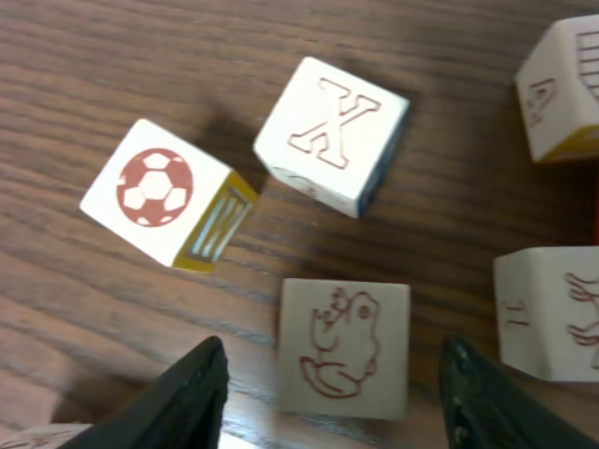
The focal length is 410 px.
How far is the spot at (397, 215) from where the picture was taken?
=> The spot at (397, 215) is at a depth of 12.6 centimetres.
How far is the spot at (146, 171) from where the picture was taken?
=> The spot at (146, 171) is at a depth of 10.7 centimetres.
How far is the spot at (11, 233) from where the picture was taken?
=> The spot at (11, 233) is at a depth of 14.4 centimetres.
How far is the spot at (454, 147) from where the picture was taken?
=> The spot at (454, 147) is at a depth of 12.7 centimetres.
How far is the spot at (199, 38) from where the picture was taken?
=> The spot at (199, 38) is at a depth of 14.8 centimetres.
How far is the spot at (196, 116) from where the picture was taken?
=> The spot at (196, 116) is at a depth of 14.2 centimetres.
